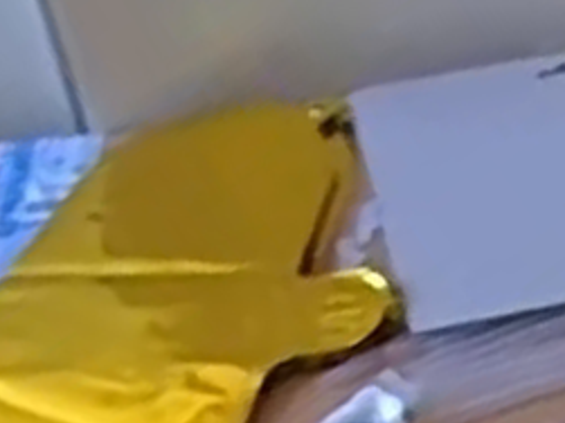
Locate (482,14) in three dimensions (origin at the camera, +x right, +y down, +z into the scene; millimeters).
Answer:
(91, -90, 757)

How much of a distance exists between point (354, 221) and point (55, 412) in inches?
5.87

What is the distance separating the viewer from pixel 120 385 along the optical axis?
0.618 meters

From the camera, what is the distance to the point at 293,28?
76.7 cm

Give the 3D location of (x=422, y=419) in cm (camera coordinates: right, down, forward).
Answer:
(4.9, 7.4, 58.9)

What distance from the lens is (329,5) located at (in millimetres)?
762

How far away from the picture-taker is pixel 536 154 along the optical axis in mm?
700

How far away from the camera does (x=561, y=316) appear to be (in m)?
0.613

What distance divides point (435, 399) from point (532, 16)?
23.4 cm

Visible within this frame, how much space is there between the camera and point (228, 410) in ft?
1.968

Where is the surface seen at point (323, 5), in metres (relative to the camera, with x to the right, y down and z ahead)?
(0.019, -0.094, 0.762)

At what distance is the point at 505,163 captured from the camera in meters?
0.697

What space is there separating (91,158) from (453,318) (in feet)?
0.715

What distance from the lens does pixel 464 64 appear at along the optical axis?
765 millimetres

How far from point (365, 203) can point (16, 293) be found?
144mm

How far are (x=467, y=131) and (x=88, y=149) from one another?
0.177 m

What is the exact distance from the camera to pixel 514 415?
22.96 inches
